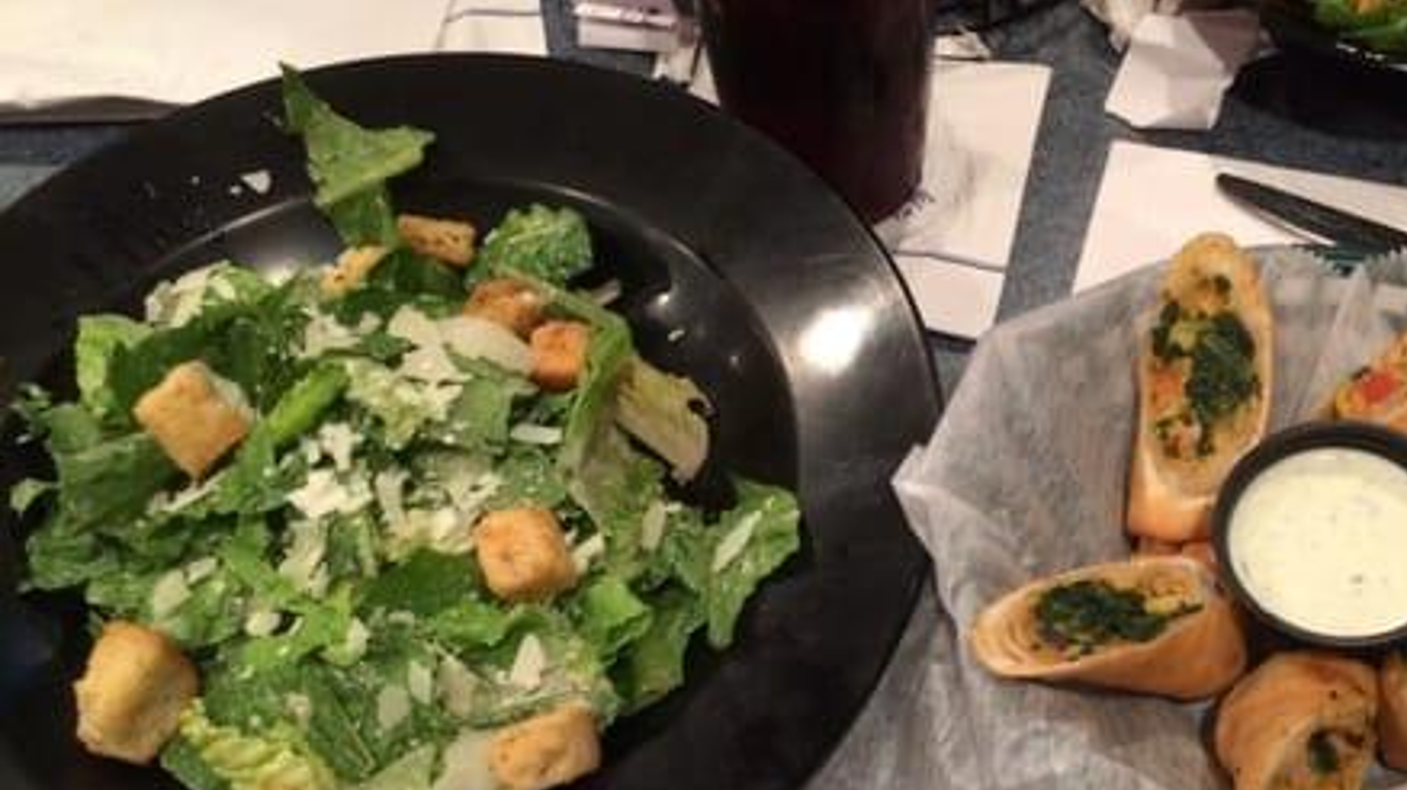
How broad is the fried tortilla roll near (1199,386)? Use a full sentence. The real-world width of the fried tortilla roll near (1199,386) is close to 3.7 centimeters.
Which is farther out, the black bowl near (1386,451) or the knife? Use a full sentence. Between the black bowl near (1386,451) and the knife, the more distant from the lens is the knife.
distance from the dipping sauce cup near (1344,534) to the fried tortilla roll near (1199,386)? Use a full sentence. The straight-line distance between the dipping sauce cup near (1344,534) and the fried tortilla roll near (1199,386) is 5.9 centimeters.
